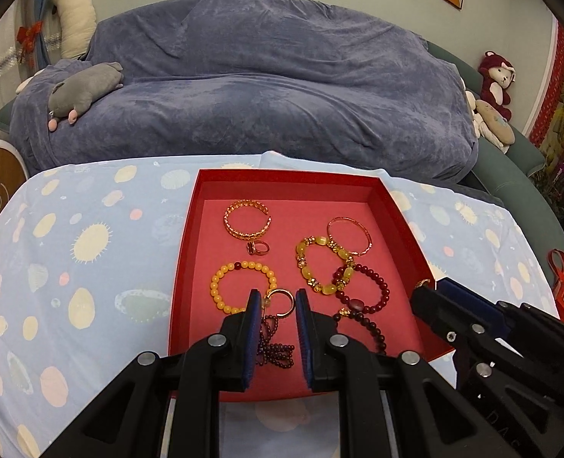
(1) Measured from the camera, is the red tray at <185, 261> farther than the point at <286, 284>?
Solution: No.
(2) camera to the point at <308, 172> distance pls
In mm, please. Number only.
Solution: 289
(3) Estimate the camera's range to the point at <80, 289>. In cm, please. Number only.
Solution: 18.7
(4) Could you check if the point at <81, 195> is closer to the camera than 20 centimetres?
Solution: No.
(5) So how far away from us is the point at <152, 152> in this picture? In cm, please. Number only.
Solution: 70.8
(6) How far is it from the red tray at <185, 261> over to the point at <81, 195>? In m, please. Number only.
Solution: 0.274
